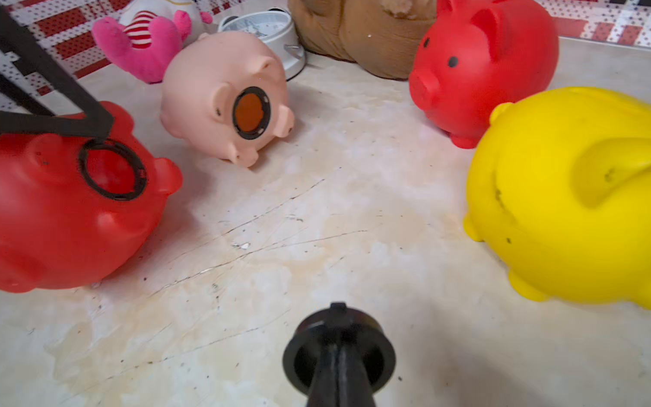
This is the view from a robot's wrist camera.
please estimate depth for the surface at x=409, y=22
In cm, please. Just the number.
29.8
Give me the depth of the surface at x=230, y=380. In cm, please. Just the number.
17.6
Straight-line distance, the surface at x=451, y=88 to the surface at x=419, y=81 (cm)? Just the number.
2.9
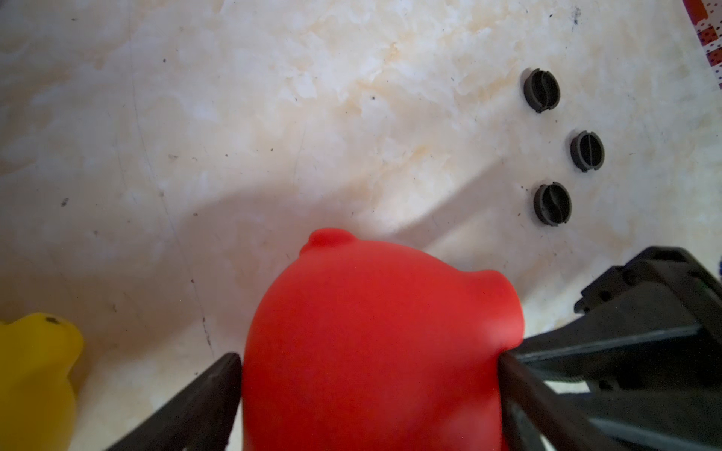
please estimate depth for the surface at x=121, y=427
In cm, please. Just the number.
12.7
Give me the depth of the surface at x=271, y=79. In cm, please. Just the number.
16.5
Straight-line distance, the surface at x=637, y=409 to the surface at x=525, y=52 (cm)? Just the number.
25.8
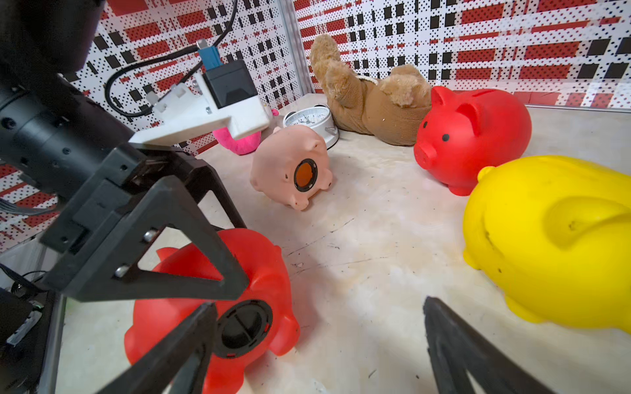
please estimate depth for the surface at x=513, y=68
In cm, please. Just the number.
43.6
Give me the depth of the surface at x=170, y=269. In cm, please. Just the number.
15.2
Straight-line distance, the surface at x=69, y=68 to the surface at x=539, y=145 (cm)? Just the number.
50.1
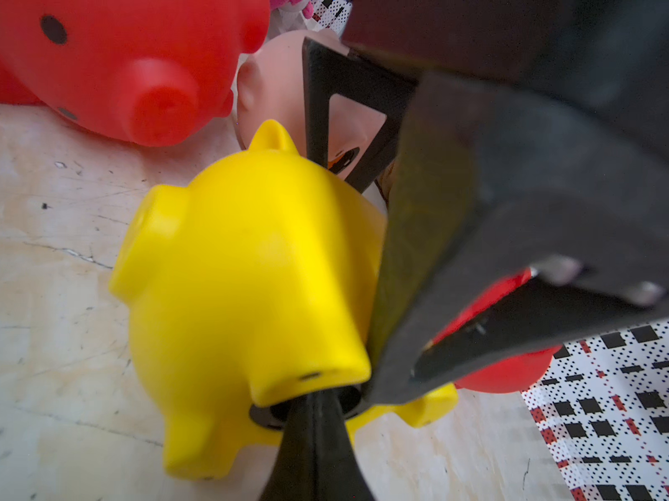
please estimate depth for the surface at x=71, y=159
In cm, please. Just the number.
12.2
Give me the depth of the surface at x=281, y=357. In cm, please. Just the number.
6.4
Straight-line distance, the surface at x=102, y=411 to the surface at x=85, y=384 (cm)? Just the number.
1.1
